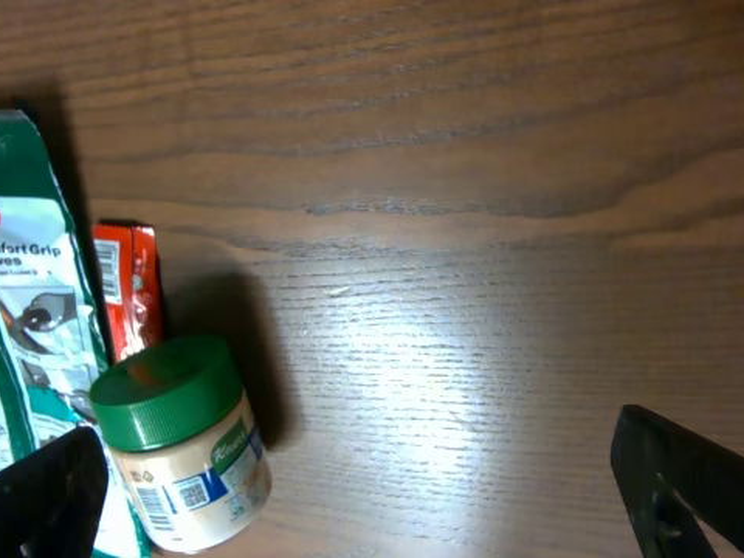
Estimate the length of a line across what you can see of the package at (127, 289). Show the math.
True span ≈ 3.0 cm
Opposite edges: (104, 293), (159, 284)
Apparent span = √((159 − 104)² + (293 − 284)²) = 56 px
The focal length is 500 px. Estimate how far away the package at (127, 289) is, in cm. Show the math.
Distance = focal length × true span ÷ apparent span = 500 × 3.0 ÷ 56 = 26.8 cm
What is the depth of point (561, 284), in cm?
20.7
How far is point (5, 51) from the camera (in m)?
0.235
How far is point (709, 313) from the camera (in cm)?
19.5
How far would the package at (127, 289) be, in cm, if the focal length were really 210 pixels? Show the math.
Distance = focal length × true span ÷ apparent span = 210 × 3.0 ÷ 56 = 11.2 cm
